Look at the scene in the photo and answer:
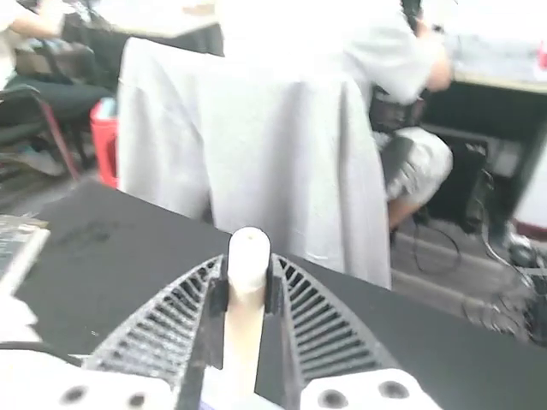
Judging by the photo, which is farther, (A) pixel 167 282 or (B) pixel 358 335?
(A) pixel 167 282

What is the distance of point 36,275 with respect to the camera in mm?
559

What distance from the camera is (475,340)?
17.65 inches

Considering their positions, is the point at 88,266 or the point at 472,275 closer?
the point at 88,266

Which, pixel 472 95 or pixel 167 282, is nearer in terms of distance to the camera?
pixel 167 282

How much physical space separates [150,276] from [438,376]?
38.1 cm

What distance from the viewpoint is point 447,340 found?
451 mm

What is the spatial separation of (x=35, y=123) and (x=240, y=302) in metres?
2.077

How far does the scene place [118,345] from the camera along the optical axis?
3.52 inches

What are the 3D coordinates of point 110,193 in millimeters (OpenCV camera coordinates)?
(-295, -22, 703)

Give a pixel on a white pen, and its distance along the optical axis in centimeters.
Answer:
(248, 247), 12.8 centimeters

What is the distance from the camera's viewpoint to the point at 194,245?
0.587 meters

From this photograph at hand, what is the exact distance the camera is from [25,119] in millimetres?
1794

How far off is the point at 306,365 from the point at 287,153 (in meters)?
0.648

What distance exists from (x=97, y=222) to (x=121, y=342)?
2.002 feet

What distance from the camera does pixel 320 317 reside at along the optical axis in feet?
0.333

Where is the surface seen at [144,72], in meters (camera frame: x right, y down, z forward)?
(-0.256, -0.263, 0.766)

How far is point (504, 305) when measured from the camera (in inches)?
51.63
